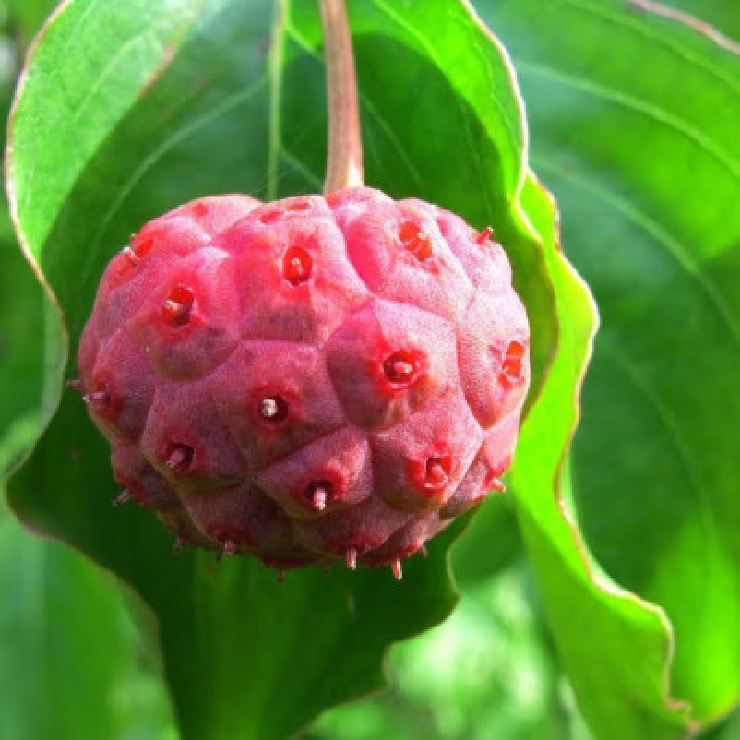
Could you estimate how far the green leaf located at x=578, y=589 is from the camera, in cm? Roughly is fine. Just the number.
11
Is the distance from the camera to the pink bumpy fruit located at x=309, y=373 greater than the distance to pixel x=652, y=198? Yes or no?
no
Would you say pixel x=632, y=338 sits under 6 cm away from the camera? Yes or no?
no
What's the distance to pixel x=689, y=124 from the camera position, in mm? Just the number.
118
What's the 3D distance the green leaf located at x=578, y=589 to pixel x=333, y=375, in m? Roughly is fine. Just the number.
0.02
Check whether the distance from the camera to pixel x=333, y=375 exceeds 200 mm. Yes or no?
no
